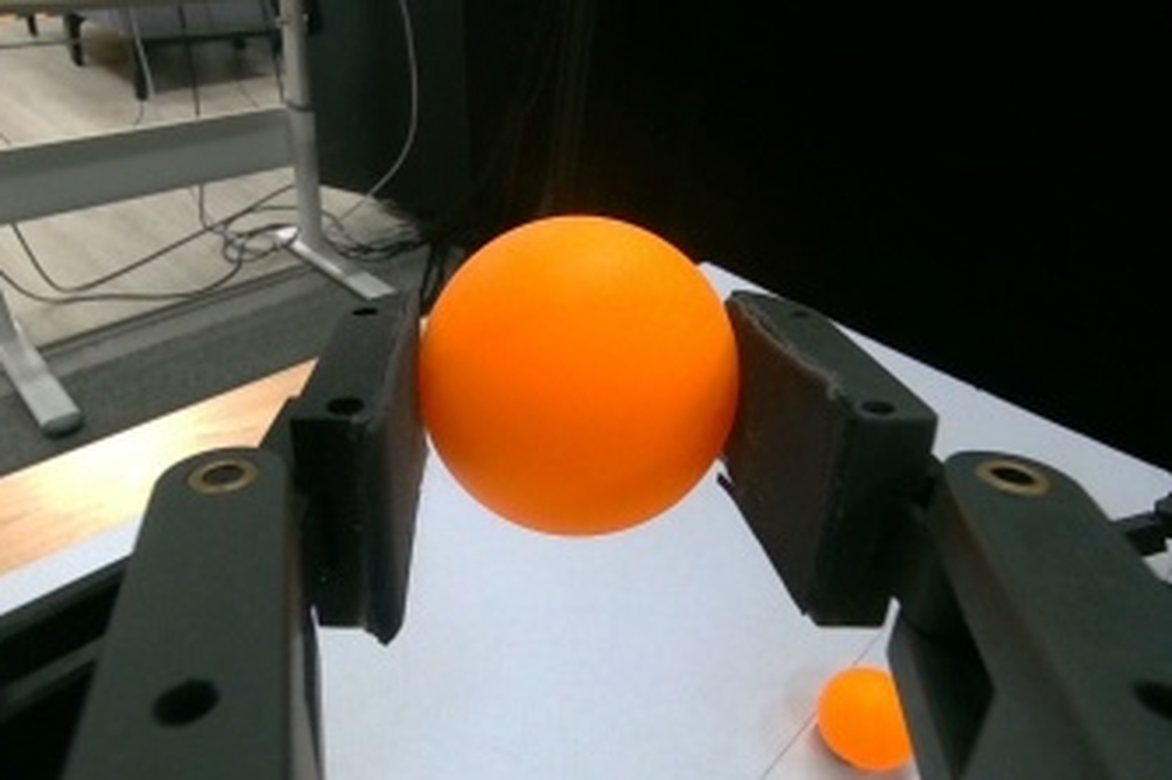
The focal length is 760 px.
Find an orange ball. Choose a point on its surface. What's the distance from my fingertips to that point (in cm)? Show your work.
Where the fingertips would meet: at (557, 387), depth: about 10.8 cm
Orange ball: at (862, 722), depth: about 30.0 cm
Ahead = object depth - fingertip depth = 30.0 - 10.8 = 19.2 cm
Right of the fingertips: about 13.0 cm
Down from the fingertips: about 12.5 cm
Straight-line distance = sqrt(ahead^2 + right^2 + down^2) = sqrt(19.2^2 + 13.0^2 + 12.5^2) = 26.3 cm
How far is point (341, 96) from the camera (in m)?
1.998
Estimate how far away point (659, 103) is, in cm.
151.7
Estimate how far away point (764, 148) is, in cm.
136.4
